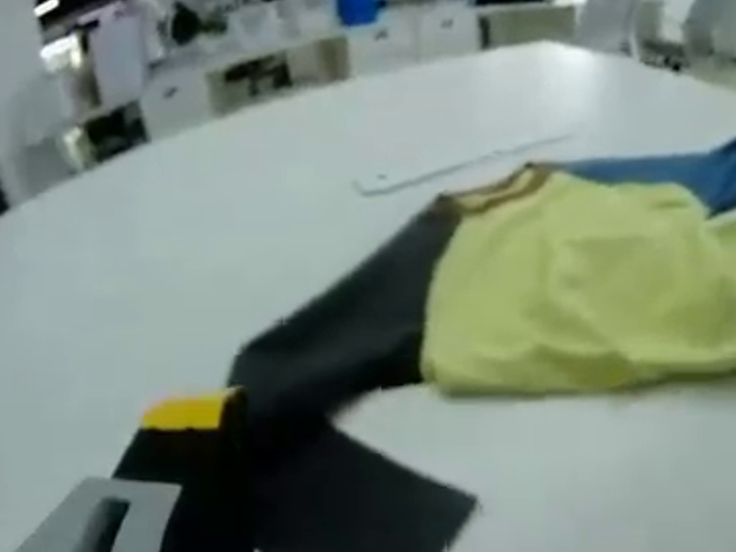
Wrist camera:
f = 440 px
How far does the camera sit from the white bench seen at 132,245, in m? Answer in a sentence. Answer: It's 0.522m away.
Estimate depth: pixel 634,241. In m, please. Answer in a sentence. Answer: The depth is 0.312m.
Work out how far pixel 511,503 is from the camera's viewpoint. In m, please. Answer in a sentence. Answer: Its depth is about 0.194m.
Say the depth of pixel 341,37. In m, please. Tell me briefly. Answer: Approximately 2.120m.
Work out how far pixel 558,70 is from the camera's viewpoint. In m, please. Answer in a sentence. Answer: That's 0.788m.
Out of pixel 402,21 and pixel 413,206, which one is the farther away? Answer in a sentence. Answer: Pixel 402,21 is further away.
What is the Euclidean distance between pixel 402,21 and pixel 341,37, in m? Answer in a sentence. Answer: My estimate is 0.350m.
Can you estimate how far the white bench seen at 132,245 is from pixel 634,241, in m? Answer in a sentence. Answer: I'd say 0.578m.
